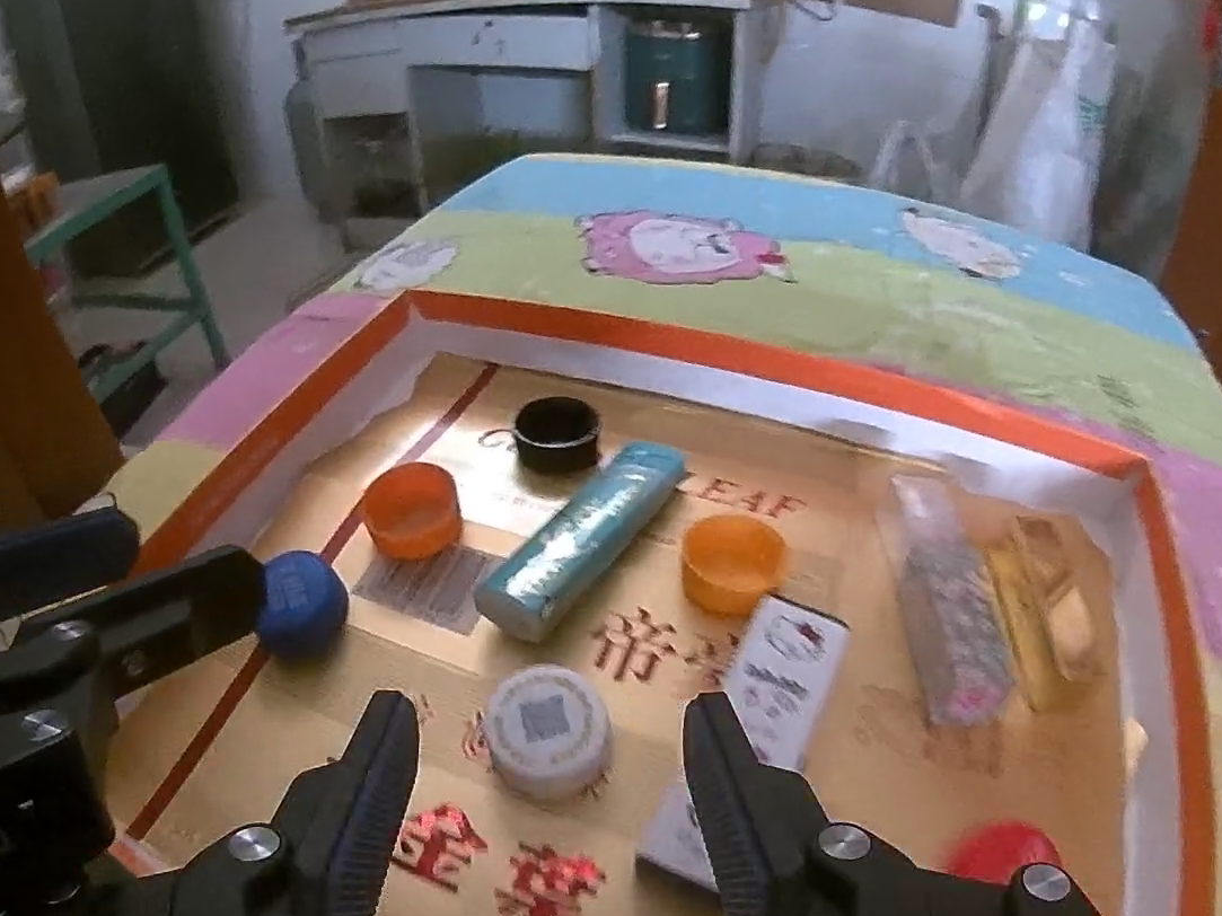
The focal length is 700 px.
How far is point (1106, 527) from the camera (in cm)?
19.3
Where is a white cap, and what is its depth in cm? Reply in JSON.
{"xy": [546, 720], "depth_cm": 15.8}
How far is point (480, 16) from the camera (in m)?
1.29
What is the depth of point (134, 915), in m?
0.06
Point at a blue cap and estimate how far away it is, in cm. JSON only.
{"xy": [301, 618], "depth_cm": 18.2}
